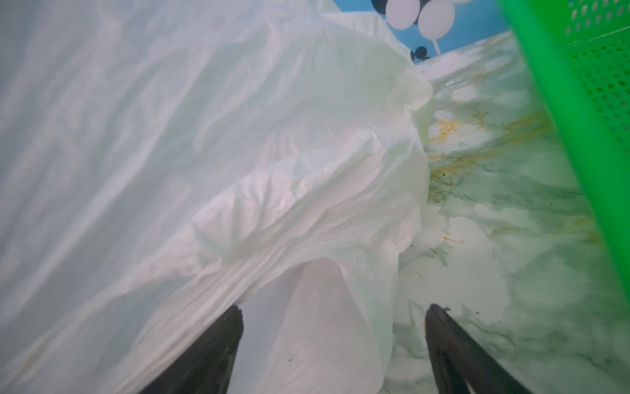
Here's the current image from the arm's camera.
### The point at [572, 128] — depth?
10.4cm

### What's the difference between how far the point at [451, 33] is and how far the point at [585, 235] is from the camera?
21.7cm

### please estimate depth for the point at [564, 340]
13.1cm

